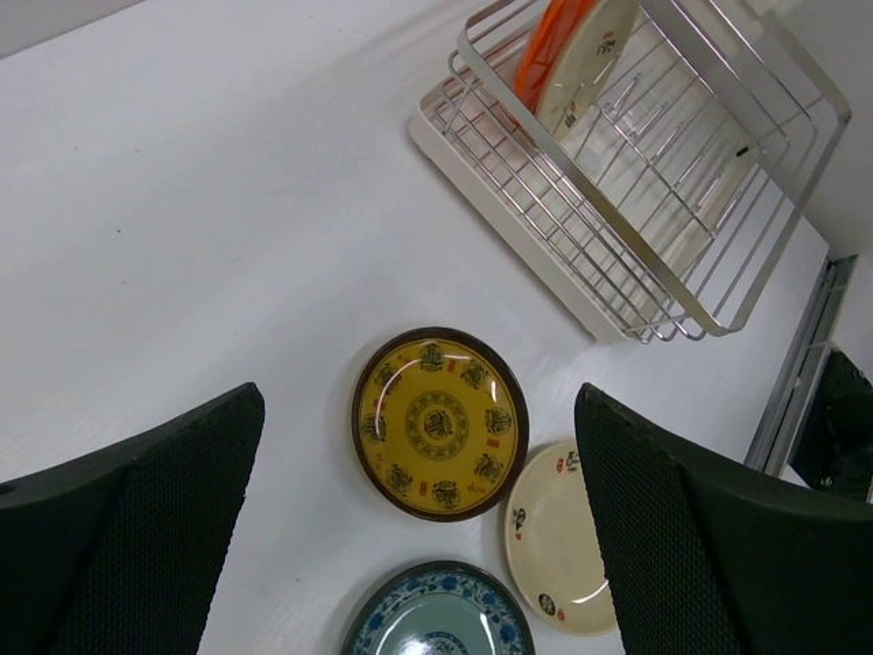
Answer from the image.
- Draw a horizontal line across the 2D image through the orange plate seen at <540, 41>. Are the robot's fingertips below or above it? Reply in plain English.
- In the 2D image, the robot's fingertips are below the orange plate seen at <540, 41>.
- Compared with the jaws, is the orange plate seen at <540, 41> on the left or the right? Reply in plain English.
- Horizontally, the orange plate seen at <540, 41> is offset from the gripper to the right.
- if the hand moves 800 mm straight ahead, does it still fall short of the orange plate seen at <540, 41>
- No.
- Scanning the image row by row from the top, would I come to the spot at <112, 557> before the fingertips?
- No.
